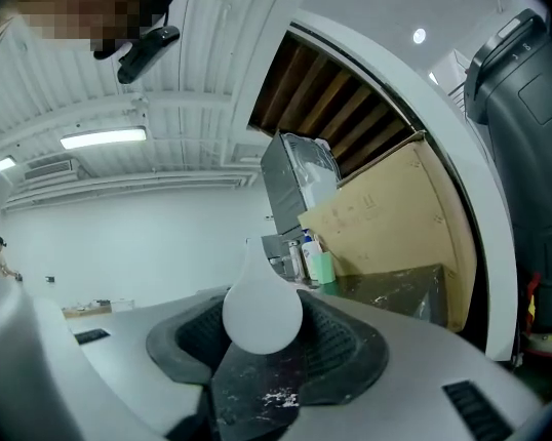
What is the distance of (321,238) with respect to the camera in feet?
1.84

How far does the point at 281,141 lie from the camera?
3.965ft

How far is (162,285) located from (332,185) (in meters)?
2.66

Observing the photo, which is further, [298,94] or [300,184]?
[298,94]

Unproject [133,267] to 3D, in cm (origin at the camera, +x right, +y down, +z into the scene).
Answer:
(-220.3, 75.9, 183.4)

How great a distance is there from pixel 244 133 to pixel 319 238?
6.448 feet

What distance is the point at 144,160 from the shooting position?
6.516 feet

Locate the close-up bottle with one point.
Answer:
(262, 313)

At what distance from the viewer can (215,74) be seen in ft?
4.07

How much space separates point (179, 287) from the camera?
80.92 inches

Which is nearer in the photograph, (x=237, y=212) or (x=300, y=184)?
(x=300, y=184)

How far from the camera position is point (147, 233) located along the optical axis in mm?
2086

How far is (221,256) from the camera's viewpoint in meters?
2.49

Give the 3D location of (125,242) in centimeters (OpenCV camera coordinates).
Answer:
(-242.9, 38.7, 188.1)

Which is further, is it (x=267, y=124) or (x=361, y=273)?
(x=267, y=124)

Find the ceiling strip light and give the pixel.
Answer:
(105, 137)

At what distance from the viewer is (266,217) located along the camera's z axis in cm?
310.8

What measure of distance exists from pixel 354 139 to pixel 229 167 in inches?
81.99

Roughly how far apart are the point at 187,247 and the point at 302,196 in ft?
7.03
